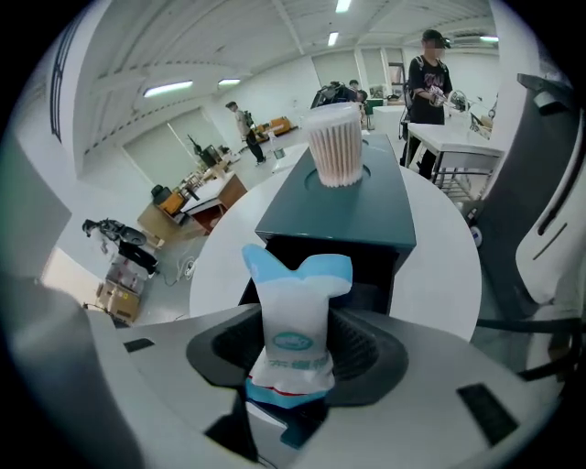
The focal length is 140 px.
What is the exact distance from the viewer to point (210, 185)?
1.299 m

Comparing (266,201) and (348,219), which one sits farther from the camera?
(266,201)

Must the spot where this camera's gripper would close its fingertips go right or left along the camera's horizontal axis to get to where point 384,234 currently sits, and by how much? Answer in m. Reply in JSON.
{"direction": "right", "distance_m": 0.082}

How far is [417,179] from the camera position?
22.3 cm

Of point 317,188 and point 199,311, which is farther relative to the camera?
point 199,311

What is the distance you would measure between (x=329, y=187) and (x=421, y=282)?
0.171m

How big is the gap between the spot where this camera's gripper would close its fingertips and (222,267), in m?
0.206

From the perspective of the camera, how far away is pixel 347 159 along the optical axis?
0.130 meters

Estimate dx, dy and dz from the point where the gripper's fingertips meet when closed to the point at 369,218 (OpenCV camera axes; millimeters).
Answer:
(75, -71, 16)

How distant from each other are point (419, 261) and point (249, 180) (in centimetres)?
354.2

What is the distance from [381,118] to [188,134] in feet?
19.721

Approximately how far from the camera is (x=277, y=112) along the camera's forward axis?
174.12 inches

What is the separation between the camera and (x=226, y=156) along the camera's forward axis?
4.669 m

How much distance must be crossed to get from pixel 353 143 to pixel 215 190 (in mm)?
1370

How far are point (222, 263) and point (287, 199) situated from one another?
195 millimetres

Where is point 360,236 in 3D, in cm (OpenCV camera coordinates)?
(5.5, -0.1, 11.5)

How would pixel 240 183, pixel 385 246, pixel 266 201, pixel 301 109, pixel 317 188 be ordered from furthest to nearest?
pixel 301 109, pixel 240 183, pixel 266 201, pixel 317 188, pixel 385 246

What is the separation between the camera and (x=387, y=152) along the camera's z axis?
0.173 metres

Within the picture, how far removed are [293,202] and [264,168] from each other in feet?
12.077

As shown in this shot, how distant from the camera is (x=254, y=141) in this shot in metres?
3.028

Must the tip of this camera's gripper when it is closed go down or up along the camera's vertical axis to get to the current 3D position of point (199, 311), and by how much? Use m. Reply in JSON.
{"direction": "down", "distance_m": 0.084}

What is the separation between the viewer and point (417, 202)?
0.200m

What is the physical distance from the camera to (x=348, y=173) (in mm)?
143

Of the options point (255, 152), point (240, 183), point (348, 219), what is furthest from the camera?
point (255, 152)

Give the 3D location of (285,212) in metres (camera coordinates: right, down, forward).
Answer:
(-0.014, -0.029, 0.158)

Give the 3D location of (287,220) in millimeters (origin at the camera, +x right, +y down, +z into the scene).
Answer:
(-10, -19, 150)

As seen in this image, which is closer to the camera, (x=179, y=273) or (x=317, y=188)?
(x=317, y=188)
